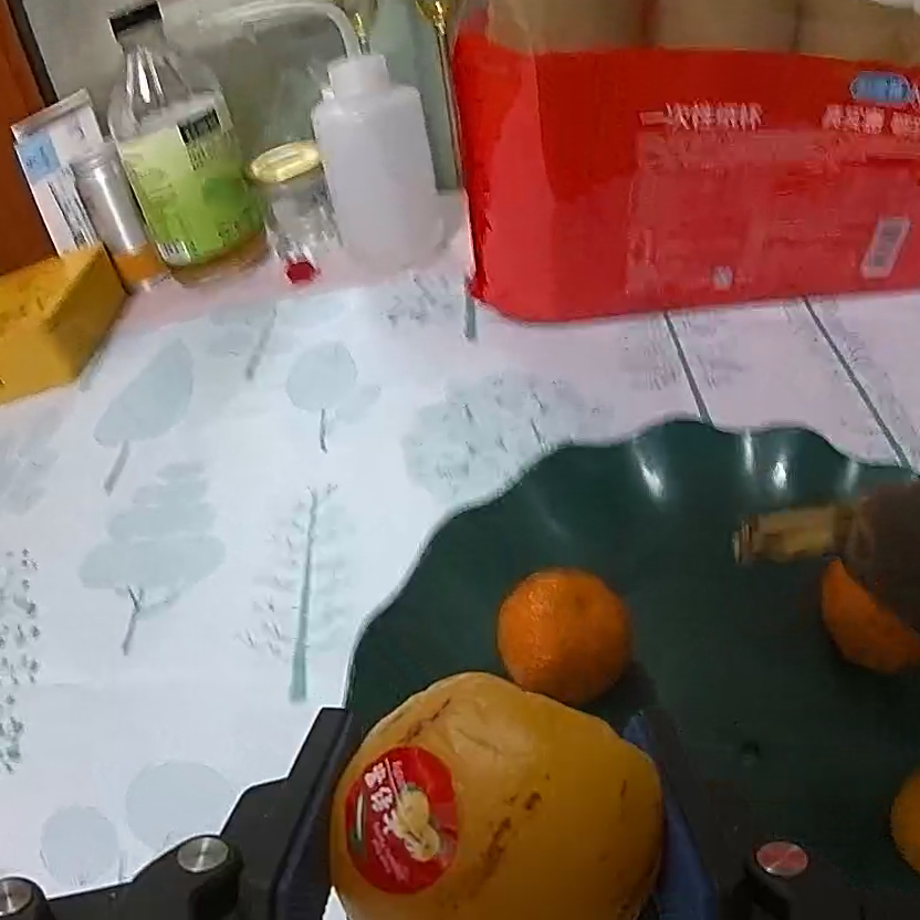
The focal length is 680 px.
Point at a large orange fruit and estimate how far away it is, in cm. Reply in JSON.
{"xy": [563, 623], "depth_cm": 18.6}
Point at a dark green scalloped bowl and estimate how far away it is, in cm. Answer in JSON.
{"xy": [808, 742], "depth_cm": 18.6}
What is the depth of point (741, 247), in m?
0.29
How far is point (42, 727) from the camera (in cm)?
22.2
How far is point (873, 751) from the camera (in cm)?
18.1
